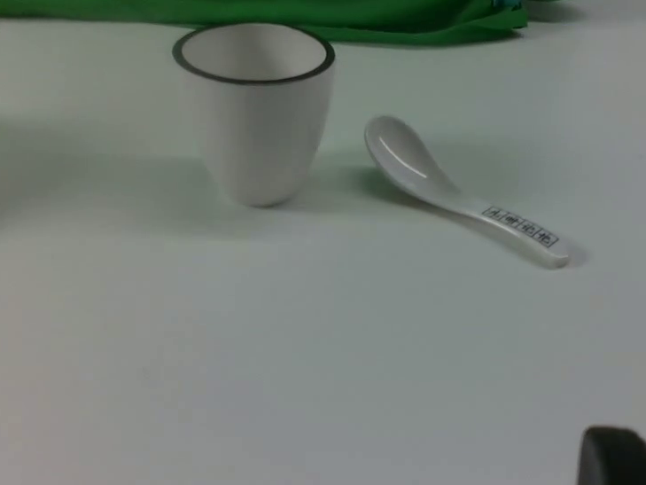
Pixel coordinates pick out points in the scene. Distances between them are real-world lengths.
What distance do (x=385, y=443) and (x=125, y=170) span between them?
0.23 m

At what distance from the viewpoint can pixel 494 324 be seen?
35.9cm

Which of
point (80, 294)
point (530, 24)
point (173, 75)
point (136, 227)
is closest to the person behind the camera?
point (80, 294)

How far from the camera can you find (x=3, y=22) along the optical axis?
621 millimetres

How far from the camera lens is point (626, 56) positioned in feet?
2.02

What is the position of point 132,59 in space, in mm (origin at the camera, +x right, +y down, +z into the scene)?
(-130, -126, 576)

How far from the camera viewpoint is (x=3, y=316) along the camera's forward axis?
1.176 feet

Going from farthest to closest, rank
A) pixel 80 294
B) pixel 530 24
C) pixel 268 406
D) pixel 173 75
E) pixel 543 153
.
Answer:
pixel 530 24, pixel 173 75, pixel 543 153, pixel 80 294, pixel 268 406

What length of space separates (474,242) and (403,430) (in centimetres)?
13.5

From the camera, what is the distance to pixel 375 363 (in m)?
0.34

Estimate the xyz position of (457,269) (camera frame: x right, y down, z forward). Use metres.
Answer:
(0.066, 0.013, 0.392)

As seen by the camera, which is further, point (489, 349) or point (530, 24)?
point (530, 24)

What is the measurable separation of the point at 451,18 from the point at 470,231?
0.26 meters

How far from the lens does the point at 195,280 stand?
0.38m

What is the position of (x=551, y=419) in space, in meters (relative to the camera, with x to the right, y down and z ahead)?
(0.091, 0.071, 0.313)

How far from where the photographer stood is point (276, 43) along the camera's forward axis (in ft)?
1.40

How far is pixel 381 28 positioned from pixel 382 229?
0.25 metres

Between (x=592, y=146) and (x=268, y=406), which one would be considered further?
(x=592, y=146)

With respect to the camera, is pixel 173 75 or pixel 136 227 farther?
pixel 173 75

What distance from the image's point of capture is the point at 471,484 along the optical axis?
287 mm

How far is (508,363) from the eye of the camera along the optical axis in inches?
13.29

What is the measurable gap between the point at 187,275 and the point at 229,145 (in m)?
0.07

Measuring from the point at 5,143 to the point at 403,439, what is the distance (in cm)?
30.2
